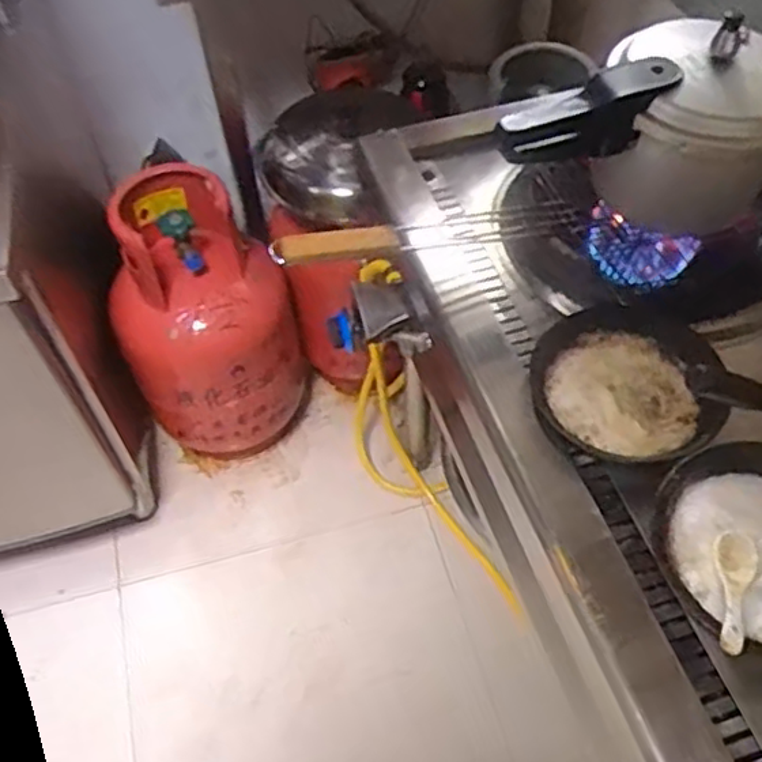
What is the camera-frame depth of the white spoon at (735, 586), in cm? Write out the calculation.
Edge pixels: (731, 530), (739, 655)
Physical size across the view ≈ 10.1 cm
Size in pixels = √((739 − 731)² + (655 − 530)²) = 125 px
Focal length ≈ 800 px
Depth = focal length × physical size / size in pixels = 800 × 10.1 / 125 = 64.6 cm
